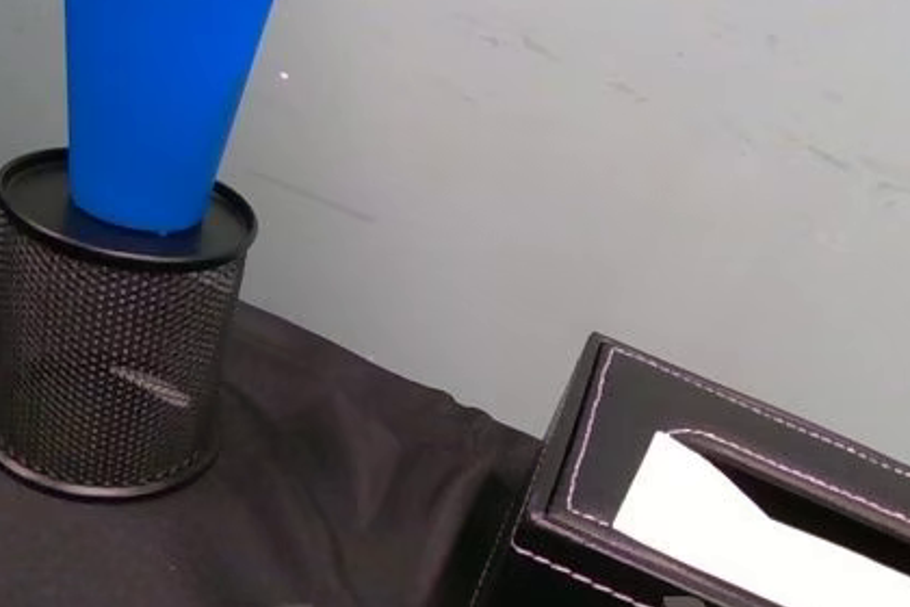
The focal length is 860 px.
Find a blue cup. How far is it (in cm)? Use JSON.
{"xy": [163, 11], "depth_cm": 23.2}
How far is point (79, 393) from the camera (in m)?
0.28
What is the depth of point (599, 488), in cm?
22.4
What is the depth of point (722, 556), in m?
0.21
